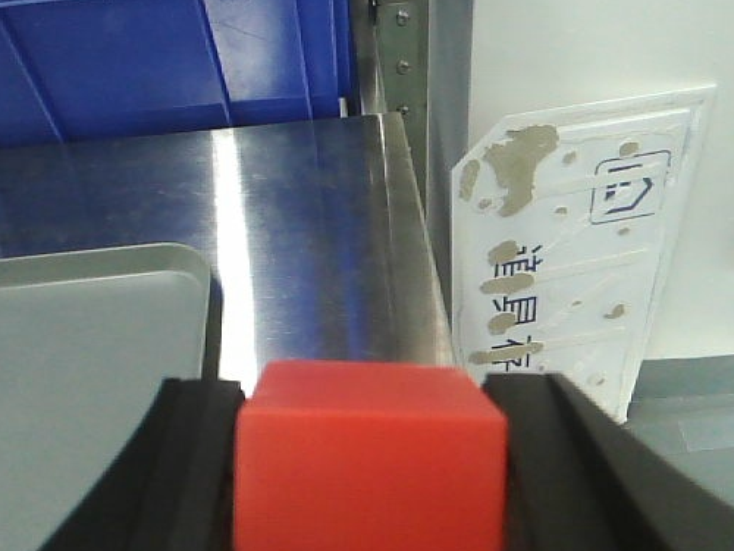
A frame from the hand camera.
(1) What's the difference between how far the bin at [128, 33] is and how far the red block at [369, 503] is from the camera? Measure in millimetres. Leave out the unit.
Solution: 406
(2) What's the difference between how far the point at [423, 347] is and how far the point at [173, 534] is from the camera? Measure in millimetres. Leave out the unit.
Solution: 305
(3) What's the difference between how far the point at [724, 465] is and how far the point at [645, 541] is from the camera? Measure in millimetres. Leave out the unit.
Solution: 1210
